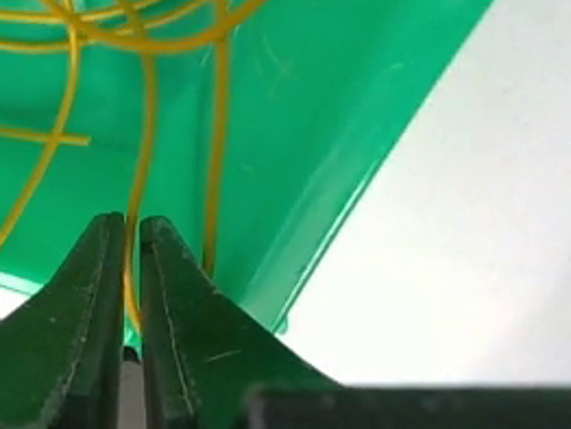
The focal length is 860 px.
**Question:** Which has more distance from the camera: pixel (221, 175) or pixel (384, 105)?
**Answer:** pixel (221, 175)

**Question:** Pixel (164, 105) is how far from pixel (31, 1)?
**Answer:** 41 mm

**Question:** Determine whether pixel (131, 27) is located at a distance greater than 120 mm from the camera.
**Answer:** yes

